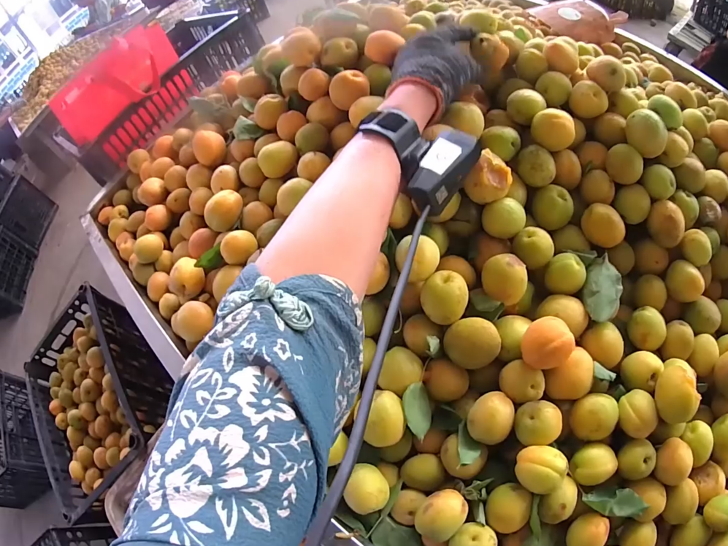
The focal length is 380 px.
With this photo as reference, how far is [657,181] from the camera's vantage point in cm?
30.1

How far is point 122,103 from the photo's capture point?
1.725ft

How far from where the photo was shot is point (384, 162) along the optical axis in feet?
0.86

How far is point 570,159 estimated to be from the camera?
343 millimetres

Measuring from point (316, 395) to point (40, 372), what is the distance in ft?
3.29

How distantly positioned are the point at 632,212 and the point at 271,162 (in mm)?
406

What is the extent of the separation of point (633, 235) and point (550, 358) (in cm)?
21.5

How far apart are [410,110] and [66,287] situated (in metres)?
1.52

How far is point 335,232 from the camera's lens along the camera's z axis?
223mm

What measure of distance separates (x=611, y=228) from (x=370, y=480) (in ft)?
1.07

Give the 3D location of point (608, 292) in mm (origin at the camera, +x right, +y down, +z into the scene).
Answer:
(222, 12, 292)

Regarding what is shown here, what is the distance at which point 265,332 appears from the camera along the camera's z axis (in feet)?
0.56

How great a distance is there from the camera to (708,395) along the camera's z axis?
0.26m

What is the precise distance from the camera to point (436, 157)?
10.60 inches

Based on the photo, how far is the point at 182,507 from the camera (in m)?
0.11

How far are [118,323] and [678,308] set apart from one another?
1075 millimetres

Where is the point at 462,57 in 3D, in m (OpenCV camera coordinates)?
(0.093, -0.211, 0.313)

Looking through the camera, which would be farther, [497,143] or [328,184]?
[497,143]

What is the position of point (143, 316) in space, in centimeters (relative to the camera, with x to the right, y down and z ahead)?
(-28.3, 4.8, 42.4)
